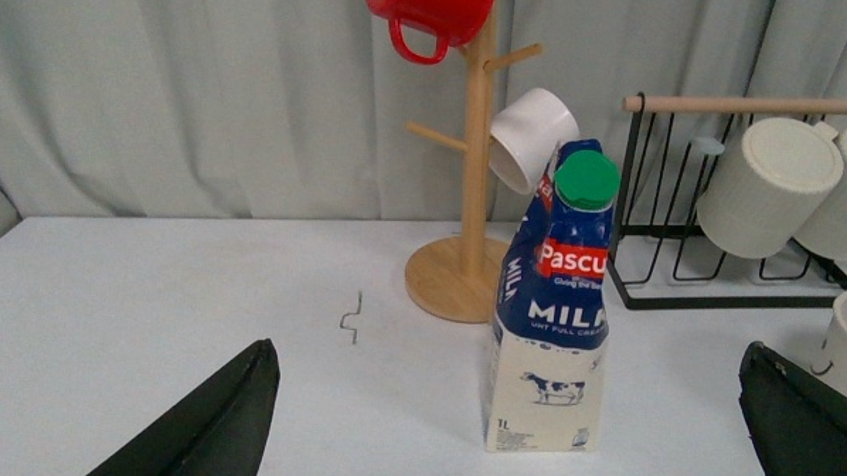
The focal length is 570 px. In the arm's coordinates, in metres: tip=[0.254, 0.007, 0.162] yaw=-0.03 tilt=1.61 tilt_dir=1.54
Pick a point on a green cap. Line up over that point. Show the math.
Green cap: at (587, 179)
Spot straight below the gripper: below the picture
Error right in the picture: about 0.063 m
Error up in the picture: about 0.185 m
Picture right, in the arm's axes = (cos(yaw), sin(yaw)) = (cos(-0.03), sin(-0.03)) = (1.000, -0.030)
Picture up, in the arm's axes = (-sin(yaw), cos(yaw)) = (0.030, 1.000)
Move = error right * picture right + error up * picture up = 0.063 * (1.000, -0.030) + 0.185 * (0.030, 1.000) = (0.069, 0.183) m
Goal = tip + move = (0.254, 0.007) + (0.069, 0.183) = (0.323, 0.190) m
Distance to move = sqrt(0.069^2 + 0.183^2) = 0.196 m
Lined up to begin with (within 0.02 m)? 0.196 >= 0.02, so no
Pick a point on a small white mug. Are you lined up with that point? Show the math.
Small white mug: at (537, 122)
Spot straight below the gripper: below the picture
Error right in the picture: about 0.069 m
Error up in the picture: about 0.376 m
Picture right, in the arm's axes = (cos(yaw), sin(yaw)) = (cos(-0.03), sin(-0.03)) = (1.000, -0.030)
Picture up, in the arm's axes = (-sin(yaw), cos(yaw)) = (0.030, 1.000)
Move = error right * picture right + error up * picture up = 0.069 * (1.000, -0.030) + 0.376 * (0.030, 1.000) = (0.080, 0.374) m
Goal = tip + move = (0.254, 0.007) + (0.080, 0.374) = (0.334, 0.381) m
Distance to move = sqrt(0.080^2 + 0.374^2) = 0.382 m
Lined up (within 0.02 m)? 0.382 >= 0.02, so no
